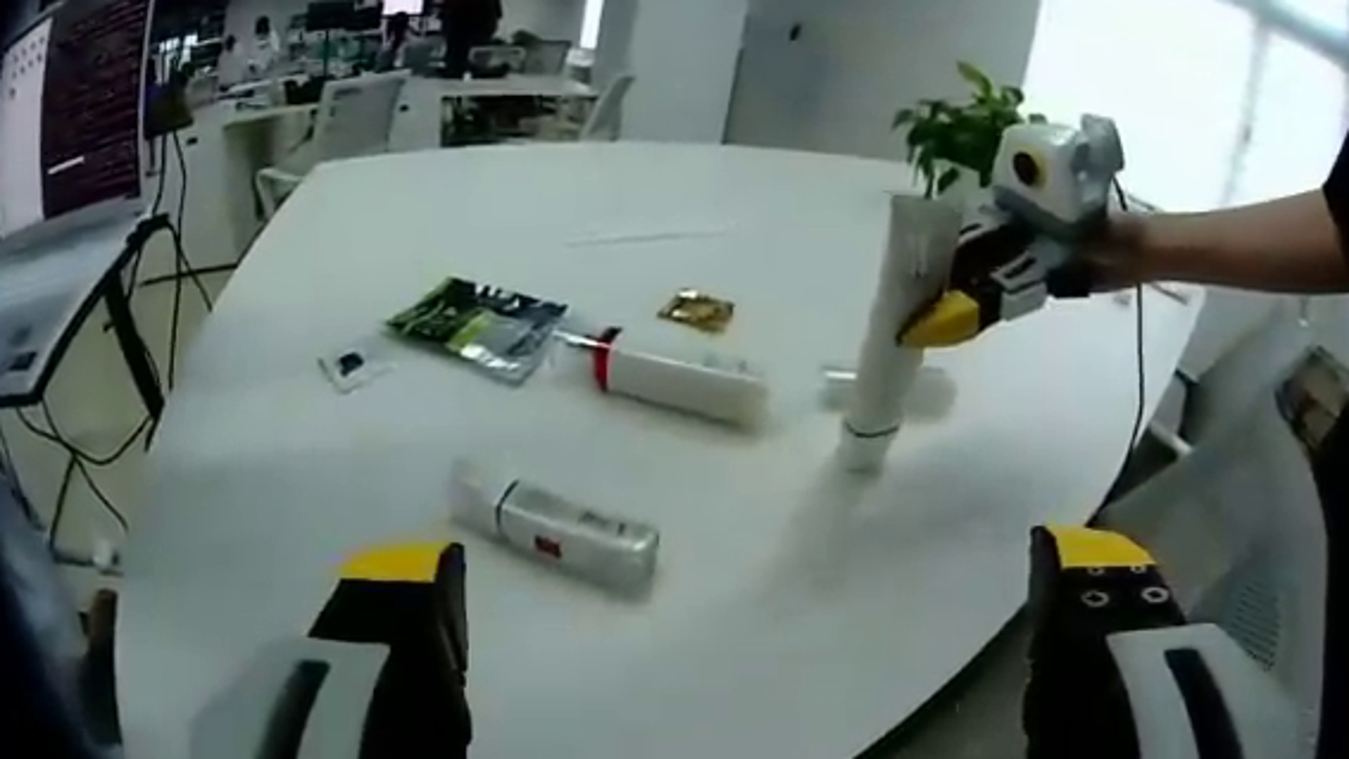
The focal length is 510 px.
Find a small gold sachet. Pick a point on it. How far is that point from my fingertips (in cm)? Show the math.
Where the fingertips would meet: pixel (733, 501), depth: about 12.4 cm
Small gold sachet: pixel (700, 310), depth: about 50.0 cm
Ahead = object depth - fingertip depth = 50.0 - 12.4 = 37.6 cm
Right of the fingertips: about -4.0 cm
Down from the fingertips: about -4.6 cm
Total distance = sqrt(ahead^2 + right^2 + down^2) = sqrt(37.6^2 + (-4.0)^2 + (-4.6)^2) = 38.1 cm
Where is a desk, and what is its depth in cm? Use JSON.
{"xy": [757, 617], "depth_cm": 22.7}
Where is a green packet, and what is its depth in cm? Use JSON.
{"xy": [484, 324], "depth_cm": 40.0}
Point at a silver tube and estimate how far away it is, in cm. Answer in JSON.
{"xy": [557, 529], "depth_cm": 22.3}
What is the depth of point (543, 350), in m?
0.393
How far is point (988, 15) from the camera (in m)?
2.223
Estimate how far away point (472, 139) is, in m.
3.254
